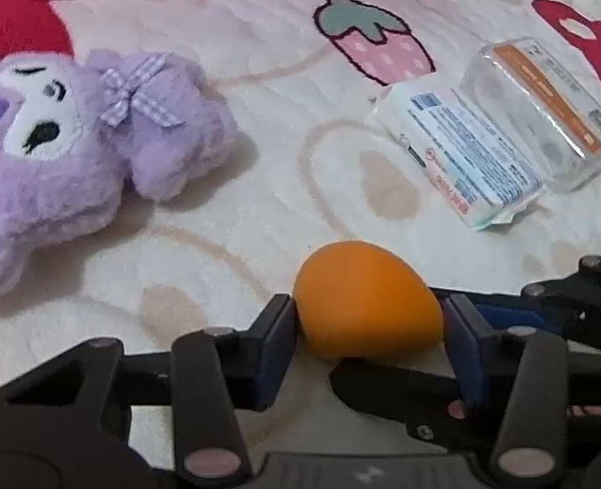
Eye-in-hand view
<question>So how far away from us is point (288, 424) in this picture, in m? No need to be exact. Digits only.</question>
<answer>0.15</answer>
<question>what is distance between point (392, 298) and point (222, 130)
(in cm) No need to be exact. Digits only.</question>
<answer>8</answer>
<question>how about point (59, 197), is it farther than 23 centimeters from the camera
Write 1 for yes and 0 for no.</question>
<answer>0</answer>
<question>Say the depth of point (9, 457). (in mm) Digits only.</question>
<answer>62</answer>
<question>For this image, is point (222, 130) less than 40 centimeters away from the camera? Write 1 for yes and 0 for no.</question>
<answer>1</answer>
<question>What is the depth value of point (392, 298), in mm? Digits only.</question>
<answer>145</answer>
